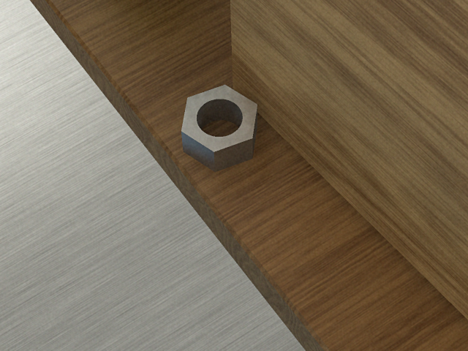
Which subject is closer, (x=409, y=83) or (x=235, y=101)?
(x=409, y=83)

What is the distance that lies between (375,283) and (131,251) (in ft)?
2.719

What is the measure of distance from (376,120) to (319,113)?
0.052m

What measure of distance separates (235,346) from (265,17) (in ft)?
2.654

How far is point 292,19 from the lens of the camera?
610mm

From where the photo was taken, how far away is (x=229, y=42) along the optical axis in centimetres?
74.2

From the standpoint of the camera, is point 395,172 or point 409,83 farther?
point 395,172

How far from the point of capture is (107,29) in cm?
74.8

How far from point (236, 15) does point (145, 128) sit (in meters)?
0.095

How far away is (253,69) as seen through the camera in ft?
2.238

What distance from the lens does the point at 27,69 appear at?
5.261 feet

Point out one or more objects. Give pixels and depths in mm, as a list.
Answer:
- nut [218,110]: 704 mm

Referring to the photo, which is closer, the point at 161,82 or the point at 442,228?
the point at 442,228

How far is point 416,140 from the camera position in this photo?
0.578 meters

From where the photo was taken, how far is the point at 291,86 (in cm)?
65.5

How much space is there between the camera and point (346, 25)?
1.868 feet

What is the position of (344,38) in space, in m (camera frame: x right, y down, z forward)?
(0.050, -0.062, 0.578)

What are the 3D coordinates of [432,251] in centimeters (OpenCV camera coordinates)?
(9.8, 3.7, 63.0)
